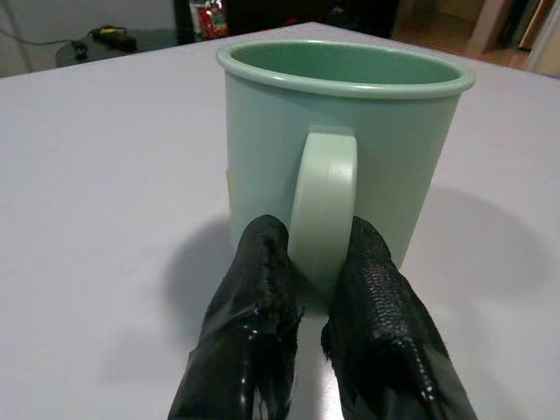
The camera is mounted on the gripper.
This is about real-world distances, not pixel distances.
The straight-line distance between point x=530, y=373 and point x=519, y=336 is 1.6 centimetres.
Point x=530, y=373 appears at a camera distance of 13.4 centimetres.
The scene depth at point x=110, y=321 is 14.1 centimetres.
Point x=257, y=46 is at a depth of 14.2 centimetres.
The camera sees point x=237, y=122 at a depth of 10.9 centimetres.
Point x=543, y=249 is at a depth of 19.0 centimetres.
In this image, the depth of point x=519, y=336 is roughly 14.7 centimetres.
